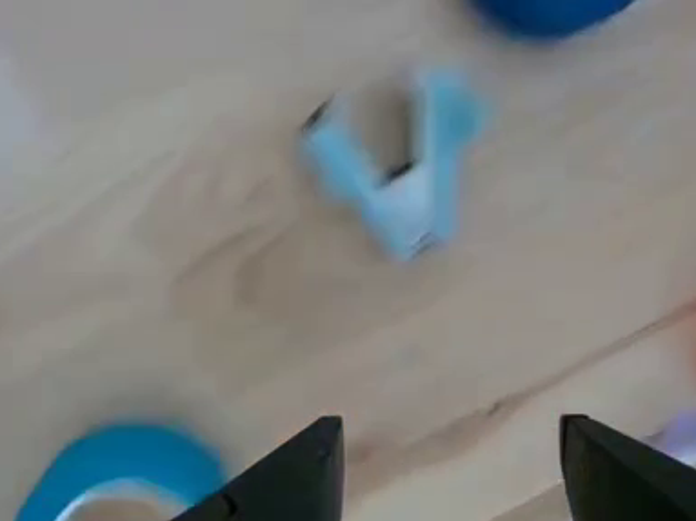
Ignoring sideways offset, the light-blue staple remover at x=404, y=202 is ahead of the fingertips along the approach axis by 0.082 metres.
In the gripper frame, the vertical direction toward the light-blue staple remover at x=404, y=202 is up.
